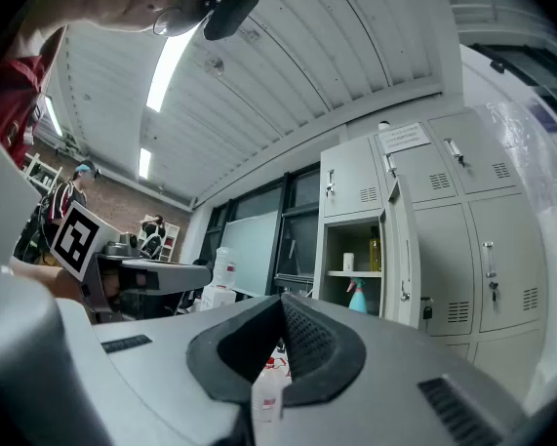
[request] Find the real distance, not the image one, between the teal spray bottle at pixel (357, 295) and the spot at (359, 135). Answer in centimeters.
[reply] 146.8 cm
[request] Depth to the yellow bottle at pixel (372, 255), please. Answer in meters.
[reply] 0.557 m
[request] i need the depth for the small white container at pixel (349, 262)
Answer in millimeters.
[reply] 595 mm
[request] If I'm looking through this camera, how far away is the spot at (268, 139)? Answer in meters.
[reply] 2.027 m
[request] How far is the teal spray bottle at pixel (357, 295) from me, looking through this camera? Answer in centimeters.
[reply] 55.1 cm
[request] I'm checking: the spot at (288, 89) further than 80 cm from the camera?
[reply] yes
